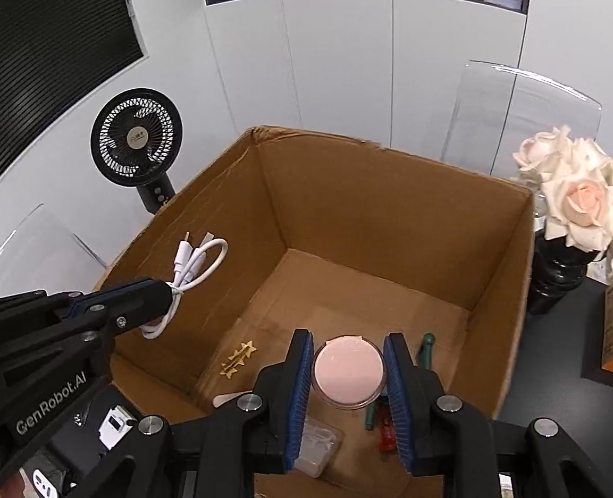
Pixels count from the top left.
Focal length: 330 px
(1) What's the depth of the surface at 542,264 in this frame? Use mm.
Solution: 321 mm
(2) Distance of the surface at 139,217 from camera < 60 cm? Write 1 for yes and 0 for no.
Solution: 0
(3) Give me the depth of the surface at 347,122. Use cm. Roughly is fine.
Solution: 130 cm
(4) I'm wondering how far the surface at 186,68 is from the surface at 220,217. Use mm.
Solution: 1268 mm
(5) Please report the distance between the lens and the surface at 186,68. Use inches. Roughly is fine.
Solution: 49 in
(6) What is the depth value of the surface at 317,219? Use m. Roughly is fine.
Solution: 0.41 m
